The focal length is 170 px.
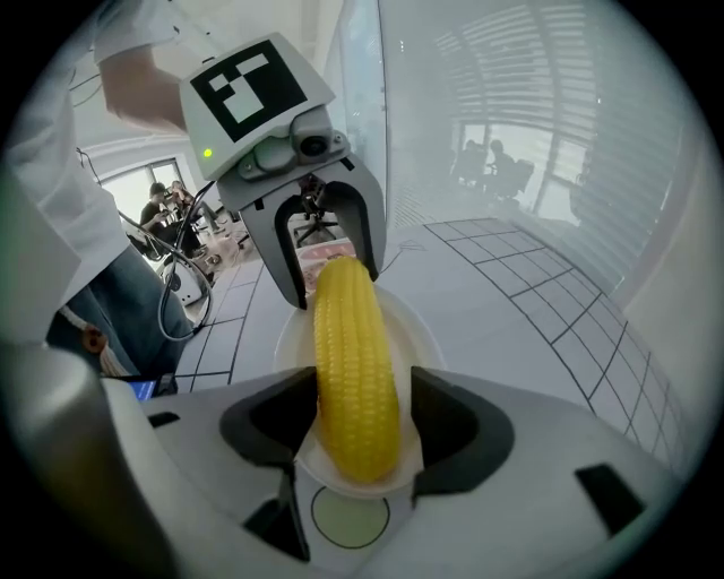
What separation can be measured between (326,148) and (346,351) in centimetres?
12.8

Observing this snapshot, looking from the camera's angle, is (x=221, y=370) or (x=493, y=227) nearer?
(x=221, y=370)

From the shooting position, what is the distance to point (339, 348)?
92 mm

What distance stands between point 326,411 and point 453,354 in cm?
10.5

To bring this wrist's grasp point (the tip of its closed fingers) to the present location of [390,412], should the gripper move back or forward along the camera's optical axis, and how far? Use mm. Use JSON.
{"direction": "back", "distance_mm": 36}

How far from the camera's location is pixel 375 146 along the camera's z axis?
0.906 m

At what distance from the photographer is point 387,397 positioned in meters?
0.074

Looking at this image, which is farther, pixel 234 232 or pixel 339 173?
pixel 234 232

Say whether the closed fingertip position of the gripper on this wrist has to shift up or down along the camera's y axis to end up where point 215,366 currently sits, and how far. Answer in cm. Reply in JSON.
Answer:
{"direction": "down", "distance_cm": 2.5}

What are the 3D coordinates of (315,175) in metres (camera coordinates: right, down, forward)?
(-0.035, -0.083, 0.112)

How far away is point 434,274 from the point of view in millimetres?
198

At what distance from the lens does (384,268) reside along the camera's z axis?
211mm

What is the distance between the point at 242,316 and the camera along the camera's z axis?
0.172 m

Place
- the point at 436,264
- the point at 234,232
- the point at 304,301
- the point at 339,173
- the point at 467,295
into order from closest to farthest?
the point at 339,173, the point at 304,301, the point at 467,295, the point at 436,264, the point at 234,232

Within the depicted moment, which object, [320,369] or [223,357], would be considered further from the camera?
[223,357]

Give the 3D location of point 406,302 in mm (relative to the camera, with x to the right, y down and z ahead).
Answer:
(46, 17, 170)

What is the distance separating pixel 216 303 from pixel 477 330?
0.309 metres

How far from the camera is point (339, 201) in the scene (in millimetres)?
146

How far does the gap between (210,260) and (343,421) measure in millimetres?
2179

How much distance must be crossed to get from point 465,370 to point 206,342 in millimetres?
256

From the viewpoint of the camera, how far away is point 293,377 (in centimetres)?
7.6

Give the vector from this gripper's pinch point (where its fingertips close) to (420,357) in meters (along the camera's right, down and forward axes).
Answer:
(0.051, 0.000, 0.011)

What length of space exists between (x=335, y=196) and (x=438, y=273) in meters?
0.146

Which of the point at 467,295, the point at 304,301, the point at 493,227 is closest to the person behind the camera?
the point at 304,301

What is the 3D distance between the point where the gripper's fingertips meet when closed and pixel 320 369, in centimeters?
2.3

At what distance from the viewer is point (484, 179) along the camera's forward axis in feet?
1.084

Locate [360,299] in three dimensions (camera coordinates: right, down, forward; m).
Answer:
(-0.001, 0.008, 0.108)
